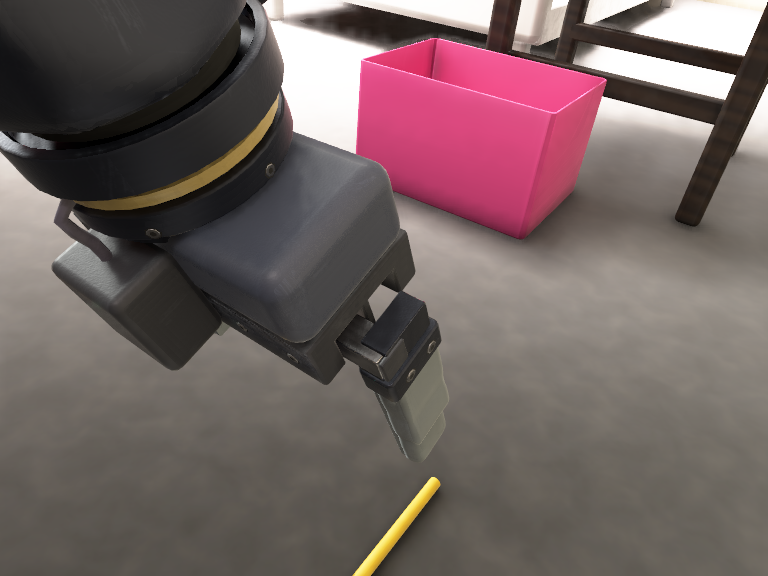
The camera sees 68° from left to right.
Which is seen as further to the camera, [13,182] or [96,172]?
[13,182]

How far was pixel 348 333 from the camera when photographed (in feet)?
0.526

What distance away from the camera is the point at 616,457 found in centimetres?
61.4

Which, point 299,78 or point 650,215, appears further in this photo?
point 299,78

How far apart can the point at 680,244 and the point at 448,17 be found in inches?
41.71

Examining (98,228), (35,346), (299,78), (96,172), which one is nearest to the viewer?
(96,172)

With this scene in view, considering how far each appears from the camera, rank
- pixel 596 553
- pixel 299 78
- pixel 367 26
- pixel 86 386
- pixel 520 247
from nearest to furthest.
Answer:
pixel 596 553 → pixel 86 386 → pixel 520 247 → pixel 299 78 → pixel 367 26

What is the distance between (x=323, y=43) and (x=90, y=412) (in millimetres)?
1627

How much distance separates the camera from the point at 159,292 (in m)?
0.151

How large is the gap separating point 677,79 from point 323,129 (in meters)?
1.325

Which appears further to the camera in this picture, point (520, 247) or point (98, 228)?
point (520, 247)

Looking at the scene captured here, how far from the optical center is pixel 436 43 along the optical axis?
116.5cm

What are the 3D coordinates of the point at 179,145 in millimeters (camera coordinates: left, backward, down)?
(42, -118, -30)

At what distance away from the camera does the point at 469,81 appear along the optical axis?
116.2 centimetres

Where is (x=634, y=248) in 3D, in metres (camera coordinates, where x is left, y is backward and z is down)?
(-0.429, -0.979, -0.068)

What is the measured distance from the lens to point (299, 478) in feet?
1.841

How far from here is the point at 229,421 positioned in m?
0.610

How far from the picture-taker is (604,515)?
0.556 metres

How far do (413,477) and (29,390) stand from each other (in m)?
0.425

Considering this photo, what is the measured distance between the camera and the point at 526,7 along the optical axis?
5.125 feet

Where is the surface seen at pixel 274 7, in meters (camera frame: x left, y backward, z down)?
(0.398, -2.081, -1.020)

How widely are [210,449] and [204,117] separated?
52.1 centimetres

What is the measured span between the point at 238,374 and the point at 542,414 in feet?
1.161
